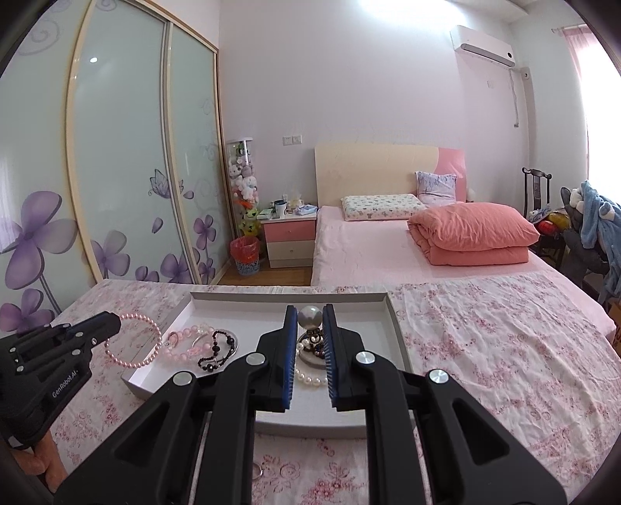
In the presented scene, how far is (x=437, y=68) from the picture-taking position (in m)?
1.601

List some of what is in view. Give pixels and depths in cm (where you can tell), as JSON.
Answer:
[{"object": "small ring", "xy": [258, 472]}, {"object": "black bead bracelet", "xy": [219, 347]}, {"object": "tray", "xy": [392, 323], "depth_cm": 29.1}, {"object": "pale pink bead bracelet", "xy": [186, 342]}, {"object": "grey pearl earring", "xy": [309, 316], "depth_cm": 12.7}]

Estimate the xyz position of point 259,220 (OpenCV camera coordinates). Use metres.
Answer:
(-0.444, -0.276, 2.045)

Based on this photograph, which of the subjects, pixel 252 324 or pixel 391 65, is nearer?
pixel 252 324

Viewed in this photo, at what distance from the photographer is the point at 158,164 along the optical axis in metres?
1.220

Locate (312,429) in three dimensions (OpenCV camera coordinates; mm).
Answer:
(2, 149, 161)

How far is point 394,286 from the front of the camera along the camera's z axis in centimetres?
41.0

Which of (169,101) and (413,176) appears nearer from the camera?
(169,101)

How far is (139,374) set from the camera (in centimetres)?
22.0

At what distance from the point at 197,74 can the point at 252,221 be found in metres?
1.471

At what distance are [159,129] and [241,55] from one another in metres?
1.303

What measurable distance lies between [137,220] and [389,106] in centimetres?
220.4

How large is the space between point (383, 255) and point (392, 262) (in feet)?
0.286

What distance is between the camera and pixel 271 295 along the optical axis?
0.360m

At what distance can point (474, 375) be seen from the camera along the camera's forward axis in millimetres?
205

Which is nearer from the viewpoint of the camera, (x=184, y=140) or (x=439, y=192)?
(x=184, y=140)

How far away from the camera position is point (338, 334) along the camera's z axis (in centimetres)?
9.4

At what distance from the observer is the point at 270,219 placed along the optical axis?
6.525 feet
